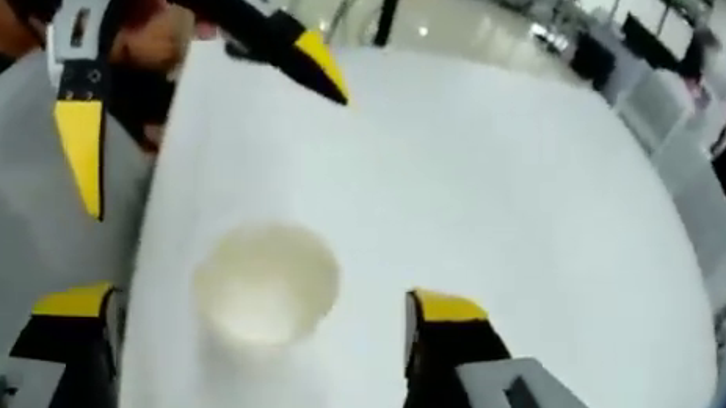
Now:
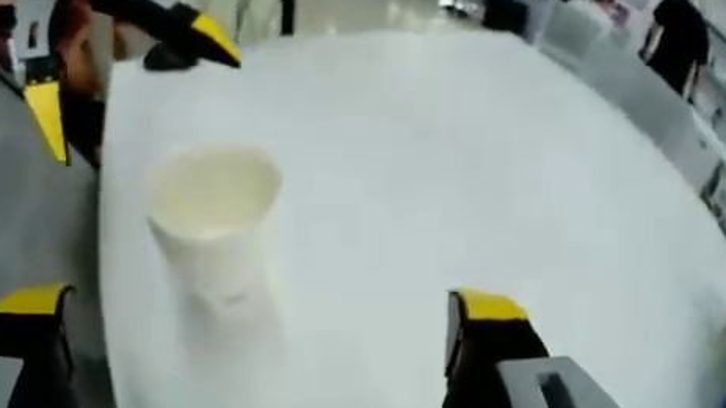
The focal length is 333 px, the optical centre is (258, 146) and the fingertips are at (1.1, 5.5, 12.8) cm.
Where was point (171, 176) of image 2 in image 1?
[226, 246]
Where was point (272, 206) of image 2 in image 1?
[324, 318]
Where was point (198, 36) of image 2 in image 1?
[299, 57]
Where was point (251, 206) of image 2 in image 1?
[302, 311]
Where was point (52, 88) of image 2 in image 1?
[91, 108]
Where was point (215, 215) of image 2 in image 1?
[263, 307]
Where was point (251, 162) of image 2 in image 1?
[312, 256]
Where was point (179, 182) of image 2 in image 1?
[233, 257]
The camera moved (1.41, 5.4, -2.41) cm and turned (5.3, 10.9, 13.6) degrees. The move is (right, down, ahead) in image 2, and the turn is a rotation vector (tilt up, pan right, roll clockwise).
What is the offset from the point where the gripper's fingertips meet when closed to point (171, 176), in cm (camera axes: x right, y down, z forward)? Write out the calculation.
Match in image 1: (226, 246)
Lens distortion: small
Corrected for the turn = (226, 246) rotated by (-5.3, -10.9, -13.6) degrees = (189, 297)
Disparity in y = 297 - 176 = 121 px
Pixels from centre = 297 - 146 = 151 px
Depth = (focal length * move down - pixels from centre * move ahead) / disparity = (333 * 5.4 - 151 * (-2.41)) / 121 = (1798.2 - (-363.91)) / 121 = 2162.11 / 121 = 17.9 cm
Right of the camera: about -4.8 cm
Down from the camera: about 1.7 cm
From the fingertips = (right, down, depth) - fingertips = (-4.8, 1.7, 17.9) - (1.1, 5.5, 12.8) = (-5.9, -3.8, 5.1) cm
Between the fingers? no
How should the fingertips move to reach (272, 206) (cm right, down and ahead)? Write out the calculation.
Match in image 1: (324, 318)
Lens distortion: too large to triangulate
Estimated depth: about 17.0 cm
Right of the camera = (x - centre x) * depth / focal length = (272 - 258) * 17.0 / 333 = 0.7 cm
Down from the camera = (y - centre y) * depth / focal length = (206 - 146) * 17.0 / 333 = 3.1 cm
From the fingertips = (right, down, depth) - fingertips = (0.7, 3.1, 17.0) - (1.1, 5.5, 12.8) = (-0.4, -2.4, 4.2) cm
Between the fingers? no
